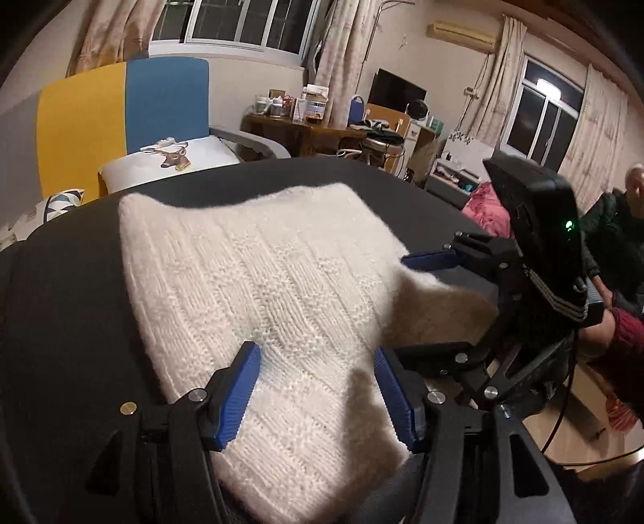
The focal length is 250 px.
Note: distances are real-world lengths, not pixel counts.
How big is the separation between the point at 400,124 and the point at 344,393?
2.315m

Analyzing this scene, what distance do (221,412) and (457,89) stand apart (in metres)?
3.385

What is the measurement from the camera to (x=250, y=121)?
1.274 meters

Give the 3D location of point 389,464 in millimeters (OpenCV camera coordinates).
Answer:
(38, 96, 101)

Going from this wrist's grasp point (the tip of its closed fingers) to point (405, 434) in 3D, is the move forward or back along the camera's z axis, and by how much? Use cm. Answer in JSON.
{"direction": "back", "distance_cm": 6.0}

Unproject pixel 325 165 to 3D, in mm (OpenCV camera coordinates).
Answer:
(25, -303, 600)

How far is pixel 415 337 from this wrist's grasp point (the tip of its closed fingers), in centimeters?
6.6

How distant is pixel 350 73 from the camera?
1.247 metres

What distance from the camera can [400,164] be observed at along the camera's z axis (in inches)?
81.08

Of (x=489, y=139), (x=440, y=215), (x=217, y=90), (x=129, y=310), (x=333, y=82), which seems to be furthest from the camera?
(x=489, y=139)

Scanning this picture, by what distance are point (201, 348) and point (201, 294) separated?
31mm

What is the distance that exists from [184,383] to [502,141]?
128.47 inches

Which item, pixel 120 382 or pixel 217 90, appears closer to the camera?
pixel 120 382

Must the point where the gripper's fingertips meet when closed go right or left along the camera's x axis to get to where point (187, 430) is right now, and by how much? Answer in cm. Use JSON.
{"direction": "left", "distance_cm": 4.0}

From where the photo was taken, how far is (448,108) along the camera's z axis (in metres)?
2.095

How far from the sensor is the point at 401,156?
6.549 feet

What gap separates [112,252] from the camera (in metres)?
0.228

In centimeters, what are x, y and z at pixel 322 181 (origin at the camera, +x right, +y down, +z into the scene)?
(1.4, -21.3, 49.9)

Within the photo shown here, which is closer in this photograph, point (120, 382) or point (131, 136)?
point (120, 382)

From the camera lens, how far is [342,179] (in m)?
0.540

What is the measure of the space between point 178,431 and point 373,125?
79.08 inches

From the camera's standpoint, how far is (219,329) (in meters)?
0.125

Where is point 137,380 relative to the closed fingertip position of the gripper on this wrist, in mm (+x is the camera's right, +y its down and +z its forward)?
(-133, 39, 10)

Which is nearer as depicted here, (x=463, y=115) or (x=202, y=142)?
(x=202, y=142)

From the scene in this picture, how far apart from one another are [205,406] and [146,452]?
1.16 inches

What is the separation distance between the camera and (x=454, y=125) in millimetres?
2168

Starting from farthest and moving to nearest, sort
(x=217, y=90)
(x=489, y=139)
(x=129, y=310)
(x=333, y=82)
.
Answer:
(x=489, y=139) > (x=333, y=82) > (x=217, y=90) > (x=129, y=310)
